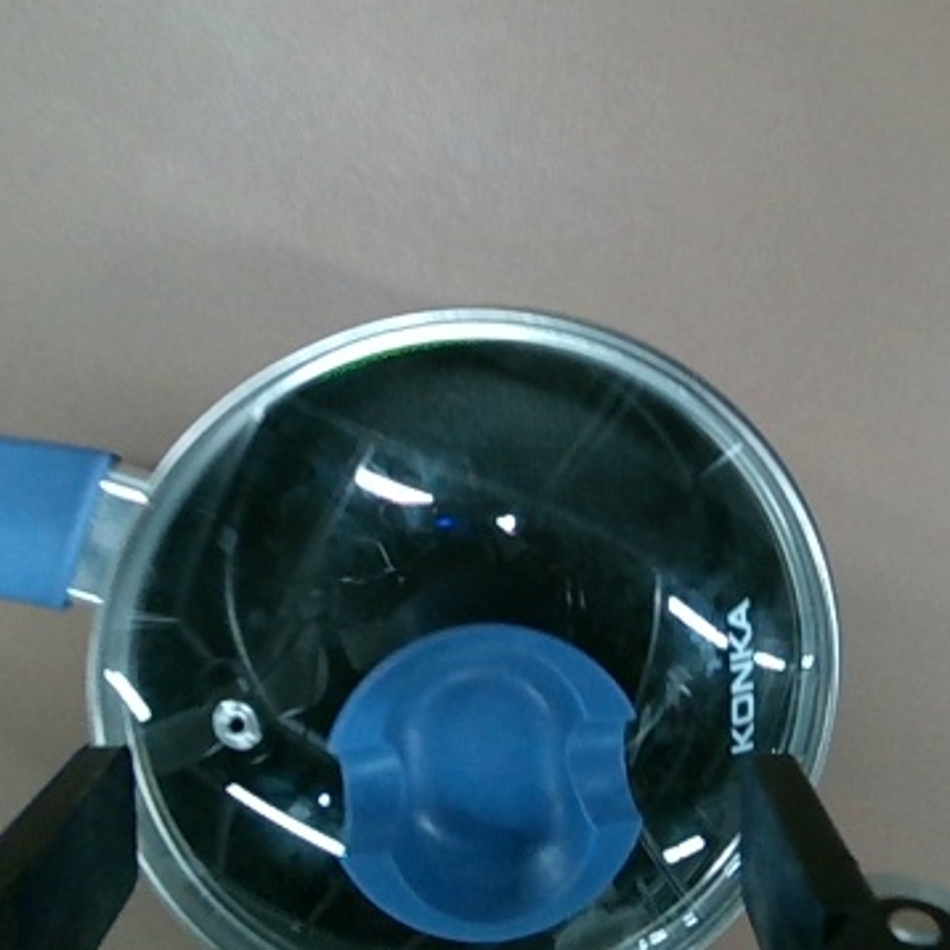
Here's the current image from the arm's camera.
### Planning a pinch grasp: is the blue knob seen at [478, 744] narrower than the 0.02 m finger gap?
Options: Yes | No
No

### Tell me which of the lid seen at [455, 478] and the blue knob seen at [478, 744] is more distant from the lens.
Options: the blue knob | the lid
the lid

